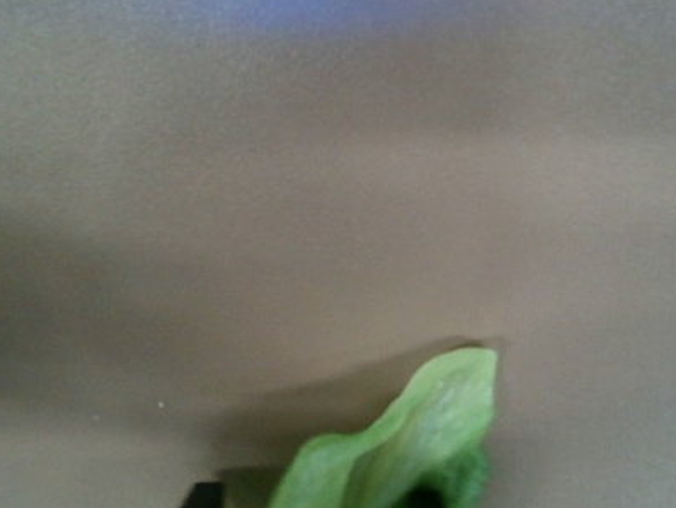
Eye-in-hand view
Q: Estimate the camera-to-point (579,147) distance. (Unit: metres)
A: about 0.11 m
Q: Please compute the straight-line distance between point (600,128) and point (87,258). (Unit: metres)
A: about 0.10 m
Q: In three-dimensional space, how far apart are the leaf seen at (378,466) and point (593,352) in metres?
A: about 0.05 m
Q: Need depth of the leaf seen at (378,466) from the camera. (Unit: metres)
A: about 0.13 m
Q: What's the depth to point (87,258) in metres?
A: about 0.13 m
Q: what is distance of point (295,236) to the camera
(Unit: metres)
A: about 0.12 m
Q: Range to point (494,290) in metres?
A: about 0.12 m
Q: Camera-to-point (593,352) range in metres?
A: about 0.13 m
